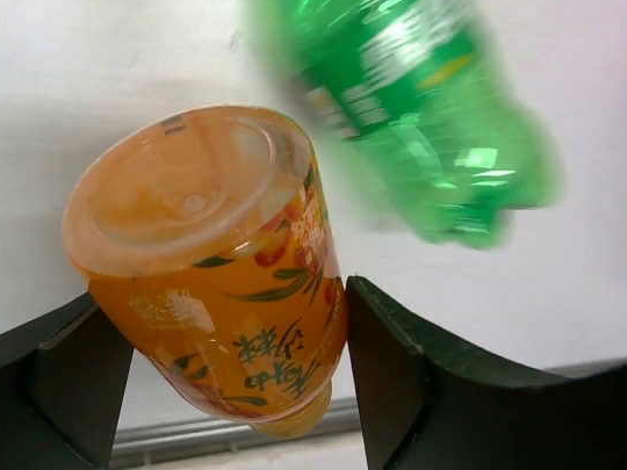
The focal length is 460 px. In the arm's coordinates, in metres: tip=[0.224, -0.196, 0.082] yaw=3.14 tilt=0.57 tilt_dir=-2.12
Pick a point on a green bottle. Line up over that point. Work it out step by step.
Green bottle: at (418, 101)
Spot straight below the gripper: (241, 284)
Offset right in the picture ≈ 0.065 m
Offset up in the picture ≈ 0.055 m
Picture right, in the arm's axes = (cos(yaw), sin(yaw)) = (cos(3.14), sin(3.14)) = (-1.000, 0.002)
Picture up, in the arm's axes = (-sin(yaw), cos(yaw)) = (-0.002, -1.000)
Move = offset right · picture right + offset up · picture up = 0.065 · (-1.000, 0.002) + 0.055 · (-0.002, -1.000) = (-0.065, -0.055) m
Goal = tip + move = (0.224, -0.196) + (-0.065, -0.055) = (0.159, -0.251) m
Length of the move = √((-0.065)² + (-0.055)²) = 0.085 m
Lined up before the move (within 0.02 m)? 0.085 ≥ 0.02, so no
